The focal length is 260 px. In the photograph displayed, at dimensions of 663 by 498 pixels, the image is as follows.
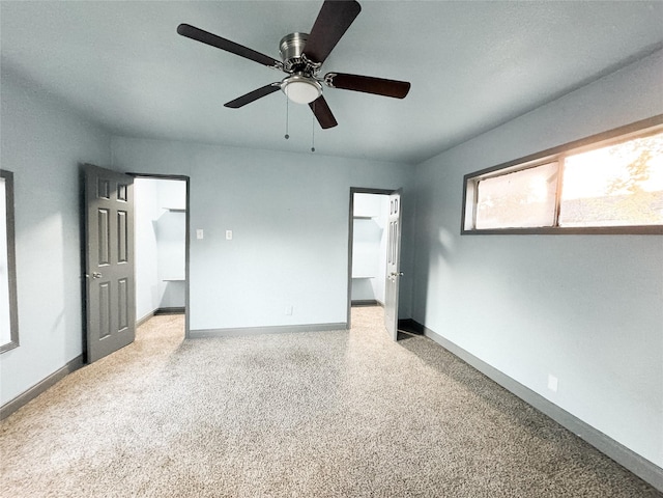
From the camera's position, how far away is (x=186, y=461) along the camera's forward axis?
151 centimetres

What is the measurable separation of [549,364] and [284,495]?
212cm

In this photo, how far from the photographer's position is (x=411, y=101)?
6.85 ft

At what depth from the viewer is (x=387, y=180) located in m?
3.78

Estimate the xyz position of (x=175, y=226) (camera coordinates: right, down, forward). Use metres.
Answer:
(-2.53, -0.36, 4.15)

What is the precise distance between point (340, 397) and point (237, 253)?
2.16 m

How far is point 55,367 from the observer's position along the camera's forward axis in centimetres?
225

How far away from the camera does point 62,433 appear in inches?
66.9

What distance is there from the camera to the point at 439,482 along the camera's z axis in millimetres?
1414

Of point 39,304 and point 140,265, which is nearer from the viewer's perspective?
point 39,304

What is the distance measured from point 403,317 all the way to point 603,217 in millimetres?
2675

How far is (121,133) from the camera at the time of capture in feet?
9.58

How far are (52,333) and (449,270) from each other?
158 inches

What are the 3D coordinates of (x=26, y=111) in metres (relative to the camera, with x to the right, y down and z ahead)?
(-2.32, -1.05, 1.95)

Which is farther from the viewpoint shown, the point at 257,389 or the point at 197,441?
the point at 257,389

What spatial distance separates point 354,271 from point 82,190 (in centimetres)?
394

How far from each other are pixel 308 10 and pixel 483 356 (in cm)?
315

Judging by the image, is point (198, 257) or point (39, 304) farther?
point (198, 257)

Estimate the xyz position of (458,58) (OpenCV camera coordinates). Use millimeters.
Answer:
(782, -1172, 1576)

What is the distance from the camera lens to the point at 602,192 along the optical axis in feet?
5.74

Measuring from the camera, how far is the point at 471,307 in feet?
9.20

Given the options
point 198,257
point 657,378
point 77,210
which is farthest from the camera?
point 198,257

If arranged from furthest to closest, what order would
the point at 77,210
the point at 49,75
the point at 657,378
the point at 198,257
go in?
the point at 198,257
the point at 77,210
the point at 49,75
the point at 657,378
